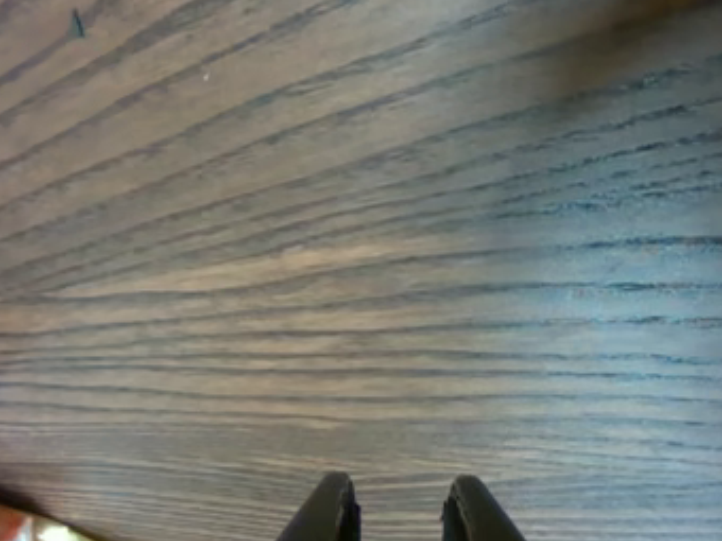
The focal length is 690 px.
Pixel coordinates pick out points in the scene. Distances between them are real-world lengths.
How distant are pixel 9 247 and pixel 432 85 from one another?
0.131 metres

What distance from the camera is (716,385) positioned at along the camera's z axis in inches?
5.03

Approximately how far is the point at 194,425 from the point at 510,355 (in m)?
0.108

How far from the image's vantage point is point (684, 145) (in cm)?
10.3

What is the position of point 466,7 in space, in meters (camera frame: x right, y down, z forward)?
(0.016, -0.040, 0.103)

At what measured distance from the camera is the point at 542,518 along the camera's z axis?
0.569ft

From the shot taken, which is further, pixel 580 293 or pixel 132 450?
pixel 132 450

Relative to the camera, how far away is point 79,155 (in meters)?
0.156

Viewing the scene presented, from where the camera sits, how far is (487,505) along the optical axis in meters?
0.082

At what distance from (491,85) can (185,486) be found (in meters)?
0.181

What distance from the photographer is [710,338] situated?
0.122 metres

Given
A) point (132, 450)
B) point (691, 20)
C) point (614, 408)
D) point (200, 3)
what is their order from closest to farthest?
point (691, 20) < point (200, 3) < point (614, 408) < point (132, 450)

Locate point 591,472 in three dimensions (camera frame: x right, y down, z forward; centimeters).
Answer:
(5.3, 4.6, 15.6)

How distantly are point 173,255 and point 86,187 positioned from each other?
0.025m

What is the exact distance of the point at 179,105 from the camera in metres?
0.136

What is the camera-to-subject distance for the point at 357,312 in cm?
15.3

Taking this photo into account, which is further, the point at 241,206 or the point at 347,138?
the point at 241,206

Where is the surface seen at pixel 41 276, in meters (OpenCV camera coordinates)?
(-0.086, 0.002, 0.191)

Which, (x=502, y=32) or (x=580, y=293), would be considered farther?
(x=580, y=293)

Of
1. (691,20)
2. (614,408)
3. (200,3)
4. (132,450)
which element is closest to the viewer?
(691,20)

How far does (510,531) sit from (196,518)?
197 millimetres

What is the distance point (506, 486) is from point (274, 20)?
0.122m

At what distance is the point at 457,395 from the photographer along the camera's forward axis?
0.157 meters
